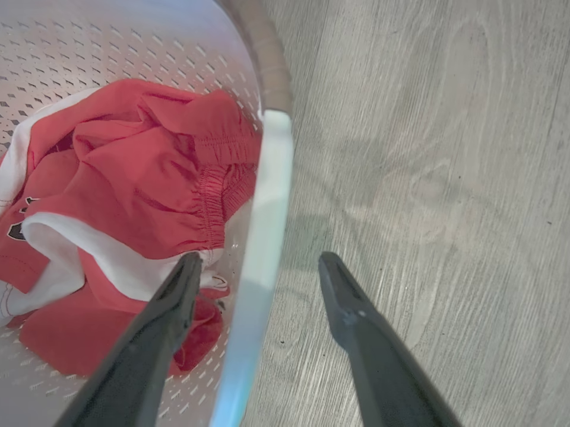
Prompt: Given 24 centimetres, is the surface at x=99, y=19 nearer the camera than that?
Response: Yes.

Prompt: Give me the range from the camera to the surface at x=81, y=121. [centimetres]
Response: 18

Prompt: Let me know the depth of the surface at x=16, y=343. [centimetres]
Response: 18

